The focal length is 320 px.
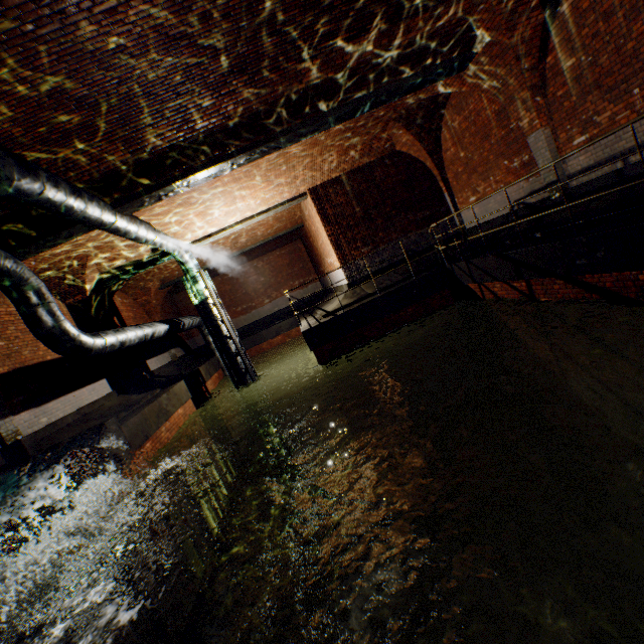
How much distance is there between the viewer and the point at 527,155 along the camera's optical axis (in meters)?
8.40

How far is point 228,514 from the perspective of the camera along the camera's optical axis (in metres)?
10.2

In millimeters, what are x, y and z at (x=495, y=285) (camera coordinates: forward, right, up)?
(8281, 4464, 945)

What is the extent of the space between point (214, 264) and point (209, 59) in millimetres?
12557

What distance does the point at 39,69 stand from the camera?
3811 millimetres

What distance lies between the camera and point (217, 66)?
16.4 feet

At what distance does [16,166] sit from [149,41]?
2514 millimetres

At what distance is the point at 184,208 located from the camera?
9562mm

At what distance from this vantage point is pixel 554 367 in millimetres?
7512

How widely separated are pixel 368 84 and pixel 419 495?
992 cm

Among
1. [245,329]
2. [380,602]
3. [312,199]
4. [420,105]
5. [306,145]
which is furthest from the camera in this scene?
[245,329]

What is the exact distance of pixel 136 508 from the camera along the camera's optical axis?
6.88 m

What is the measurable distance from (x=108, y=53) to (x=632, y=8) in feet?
26.7

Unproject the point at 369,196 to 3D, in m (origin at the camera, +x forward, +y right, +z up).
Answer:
(12.10, 1.80, 4.71)

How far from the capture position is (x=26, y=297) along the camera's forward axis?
6234 millimetres

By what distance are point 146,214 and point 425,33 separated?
303 inches

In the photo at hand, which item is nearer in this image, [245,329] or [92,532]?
[92,532]

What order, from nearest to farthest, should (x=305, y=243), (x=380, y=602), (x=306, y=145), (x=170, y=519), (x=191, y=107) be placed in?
(x=191, y=107) < (x=380, y=602) < (x=170, y=519) < (x=306, y=145) < (x=305, y=243)

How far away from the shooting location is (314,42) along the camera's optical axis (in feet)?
17.6

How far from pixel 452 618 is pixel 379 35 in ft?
34.8

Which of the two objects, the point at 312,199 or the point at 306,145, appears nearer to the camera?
the point at 306,145

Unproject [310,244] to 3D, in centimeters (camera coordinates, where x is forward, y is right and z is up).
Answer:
(1780, -64, 431)

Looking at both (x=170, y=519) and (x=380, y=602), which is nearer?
(x=380, y=602)
